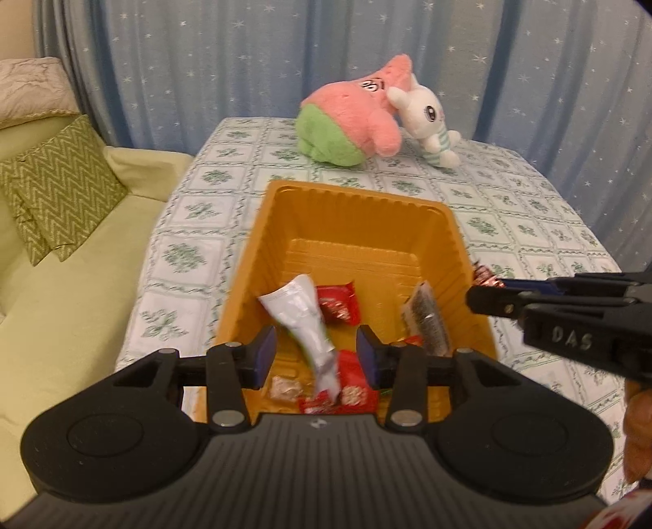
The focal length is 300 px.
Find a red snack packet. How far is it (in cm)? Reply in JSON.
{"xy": [338, 302], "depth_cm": 26.9}
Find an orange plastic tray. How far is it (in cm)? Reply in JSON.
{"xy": [386, 243], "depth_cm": 35.6}
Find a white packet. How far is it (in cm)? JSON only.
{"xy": [293, 305], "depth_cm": 24.6}
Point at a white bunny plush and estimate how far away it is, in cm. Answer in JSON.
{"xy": [419, 109], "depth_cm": 44.2}
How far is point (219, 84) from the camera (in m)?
0.77
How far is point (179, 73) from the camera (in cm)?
76.9
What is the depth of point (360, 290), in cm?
31.6
